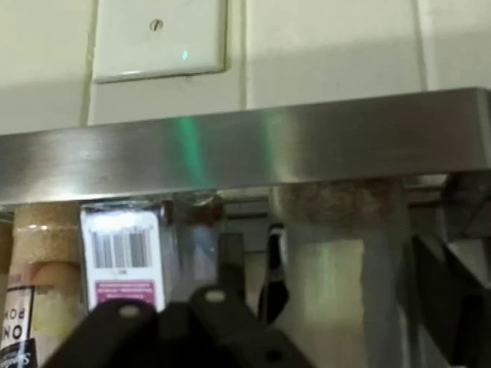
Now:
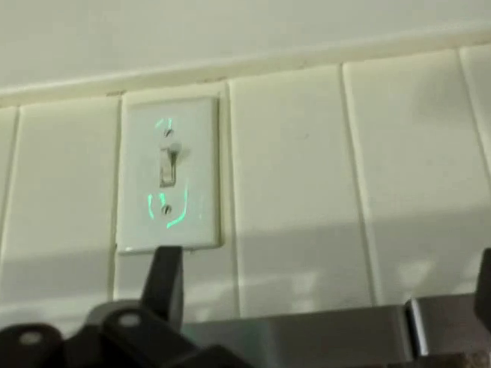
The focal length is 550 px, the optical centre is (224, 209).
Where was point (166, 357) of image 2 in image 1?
on the gripper
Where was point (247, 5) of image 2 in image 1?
out of view
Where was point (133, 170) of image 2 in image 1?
out of view
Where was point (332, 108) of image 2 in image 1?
out of view
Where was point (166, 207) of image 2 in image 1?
[156, 23]
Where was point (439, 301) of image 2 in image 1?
out of view
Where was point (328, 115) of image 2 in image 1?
out of view
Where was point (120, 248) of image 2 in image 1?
[96, 75]
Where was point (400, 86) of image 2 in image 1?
out of view
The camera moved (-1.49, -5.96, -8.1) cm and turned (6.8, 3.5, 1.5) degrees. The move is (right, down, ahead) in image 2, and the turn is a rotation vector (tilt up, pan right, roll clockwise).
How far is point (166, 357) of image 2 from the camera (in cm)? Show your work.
Match in image 1: it moves with the camera, so can't triangulate
Depth by eye ≈ 9.9 cm
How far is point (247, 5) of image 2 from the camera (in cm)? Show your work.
Match in image 1: out of view, so can't triangulate
Depth by eye ≈ 41.5 cm
